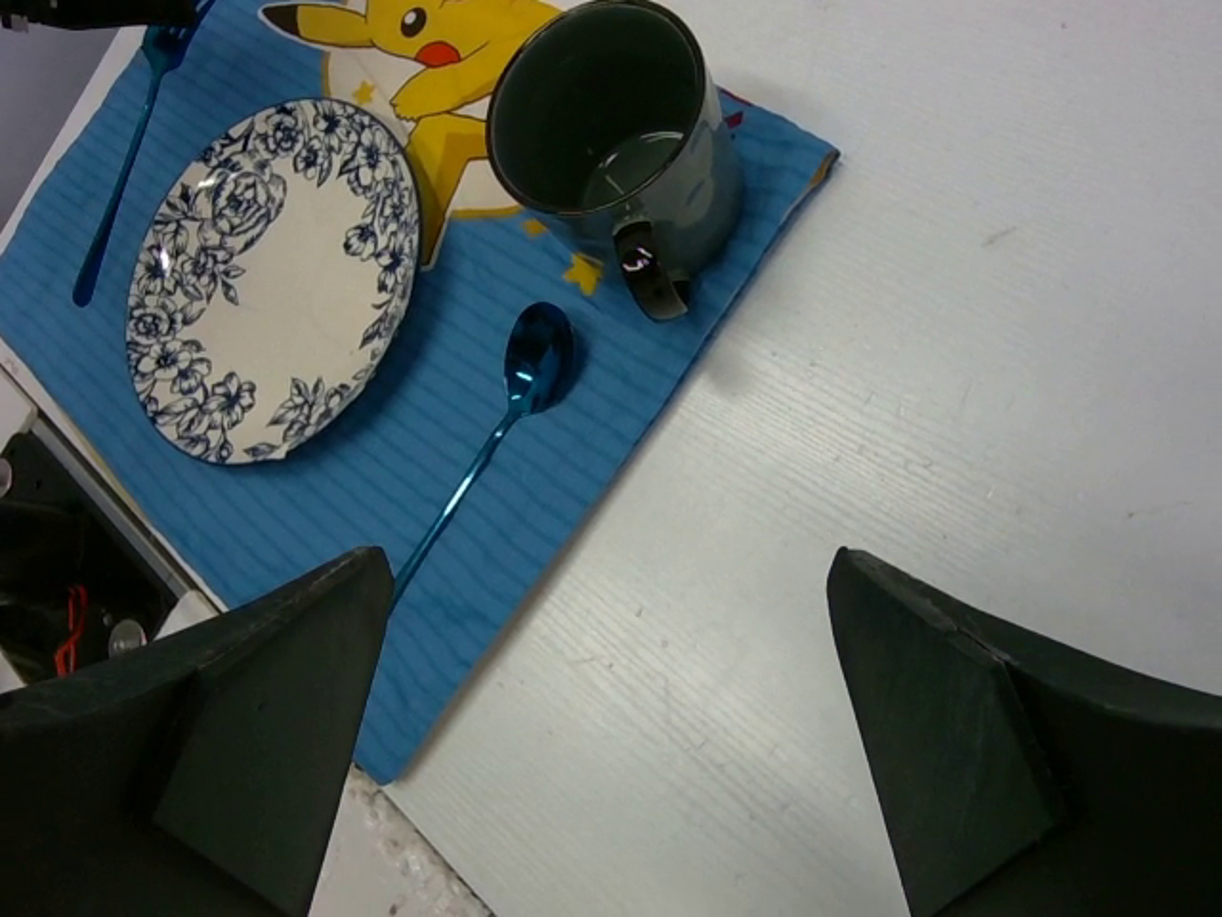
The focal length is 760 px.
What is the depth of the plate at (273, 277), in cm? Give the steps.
Physical size ≈ 21.4 cm
Edge pixels: (185, 452), (358, 107)
Size in pixels = √((358 - 185)² + (452 - 107)²) = 386 px
Distance from the camera = focal length × physical size / size in pixels = 760 × 21.4 / 386 = 42.1 cm
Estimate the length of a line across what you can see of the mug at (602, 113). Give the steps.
Physical size ≈ 11.1 cm
Edge pixels: (523, 44), (731, 227)
Size in pixels = √((731 - 523)² + (227 - 44)²) = 277 px
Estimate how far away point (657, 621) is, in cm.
32.4
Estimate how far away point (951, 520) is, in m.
0.29
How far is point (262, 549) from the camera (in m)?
0.40
